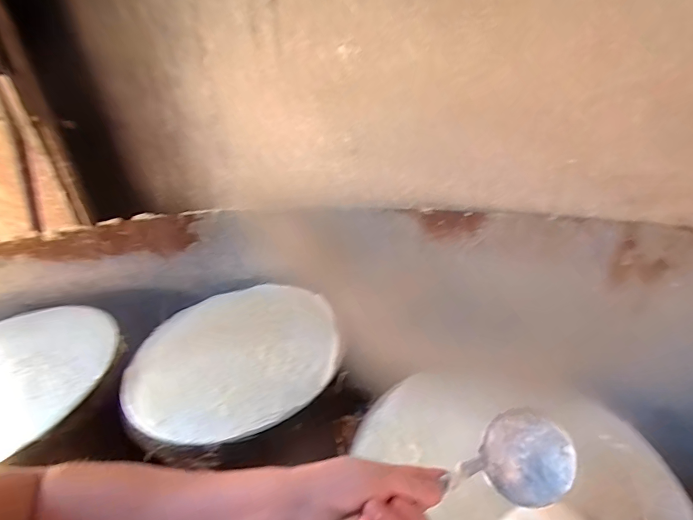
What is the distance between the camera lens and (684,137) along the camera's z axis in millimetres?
624

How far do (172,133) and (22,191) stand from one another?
51.6cm

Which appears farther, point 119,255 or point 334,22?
point 119,255

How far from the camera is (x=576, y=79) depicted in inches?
25.37

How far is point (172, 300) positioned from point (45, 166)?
0.514 m

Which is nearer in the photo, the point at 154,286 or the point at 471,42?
the point at 471,42

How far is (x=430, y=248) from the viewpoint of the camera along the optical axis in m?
0.846

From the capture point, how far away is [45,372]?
0.677m

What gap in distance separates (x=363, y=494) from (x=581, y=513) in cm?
30.4

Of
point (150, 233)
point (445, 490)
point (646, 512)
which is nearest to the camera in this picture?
point (445, 490)

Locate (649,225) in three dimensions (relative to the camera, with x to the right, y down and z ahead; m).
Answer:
(0.528, -0.060, 0.694)

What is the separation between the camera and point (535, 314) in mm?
809

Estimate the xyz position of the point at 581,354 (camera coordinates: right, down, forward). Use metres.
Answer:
(0.473, 0.189, 0.800)

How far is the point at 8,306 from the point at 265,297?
0.604m

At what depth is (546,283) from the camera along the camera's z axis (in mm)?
778

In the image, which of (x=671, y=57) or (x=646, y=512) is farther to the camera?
(x=671, y=57)

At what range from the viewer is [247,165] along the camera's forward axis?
105.3 cm

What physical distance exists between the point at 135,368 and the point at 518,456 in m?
0.595

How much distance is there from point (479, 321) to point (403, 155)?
0.391 m

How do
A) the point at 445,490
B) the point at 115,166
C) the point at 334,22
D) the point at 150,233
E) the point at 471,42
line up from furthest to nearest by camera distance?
the point at 115,166 > the point at 150,233 > the point at 334,22 > the point at 471,42 > the point at 445,490

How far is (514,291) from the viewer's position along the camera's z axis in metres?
0.810

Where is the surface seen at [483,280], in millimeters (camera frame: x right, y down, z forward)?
(285, 43, 829)

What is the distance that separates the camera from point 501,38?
2.149ft
